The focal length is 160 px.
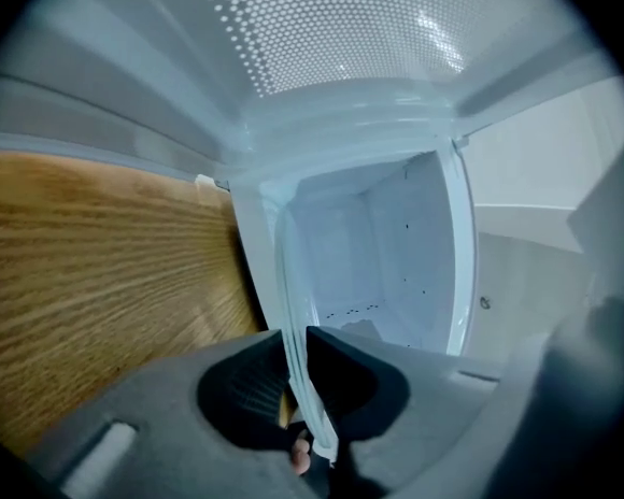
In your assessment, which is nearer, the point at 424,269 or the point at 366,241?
the point at 424,269

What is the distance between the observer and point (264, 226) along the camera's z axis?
134 mm

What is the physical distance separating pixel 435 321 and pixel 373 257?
0.213 m

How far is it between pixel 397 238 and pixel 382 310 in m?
0.180

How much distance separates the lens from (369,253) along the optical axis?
0.386 m

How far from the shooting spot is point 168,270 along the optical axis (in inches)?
2.88

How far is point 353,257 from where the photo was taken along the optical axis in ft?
1.276

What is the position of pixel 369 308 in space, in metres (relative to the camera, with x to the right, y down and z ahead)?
(0.144, 0.145, 0.380)

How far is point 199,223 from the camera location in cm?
11.0

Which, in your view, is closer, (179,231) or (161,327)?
(161,327)

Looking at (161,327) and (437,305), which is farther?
(437,305)

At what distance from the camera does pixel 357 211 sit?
0.371 m

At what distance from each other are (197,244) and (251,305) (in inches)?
3.53

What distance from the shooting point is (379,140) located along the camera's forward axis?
11.2 centimetres

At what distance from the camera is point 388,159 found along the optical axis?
0.148 meters

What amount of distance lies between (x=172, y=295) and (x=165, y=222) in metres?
0.045

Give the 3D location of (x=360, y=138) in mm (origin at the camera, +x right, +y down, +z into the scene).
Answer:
(38, -85, 108)
